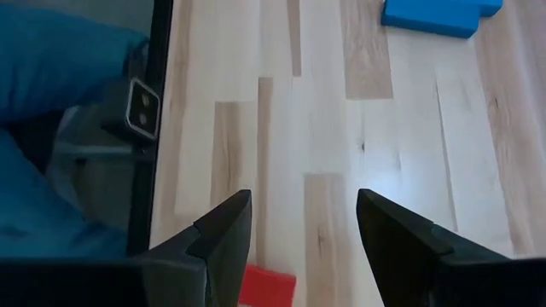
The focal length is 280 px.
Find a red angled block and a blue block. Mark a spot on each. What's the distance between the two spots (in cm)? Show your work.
Red angled block: pixel (268, 288), depth ≈ 22.4 cm
Blue block: pixel (444, 17), depth ≈ 27.0 cm
Difference across the image ≈ 29.9 cm
Depth difference = 27.0 − 22.4 = 4.6 cm
Straight-line distance = √(difference across the image² + depth difference²) = √(29.9² + 4.6²) = 30.3 cm
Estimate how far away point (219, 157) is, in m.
0.27
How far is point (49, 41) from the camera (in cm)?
56.4
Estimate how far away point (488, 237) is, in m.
0.24
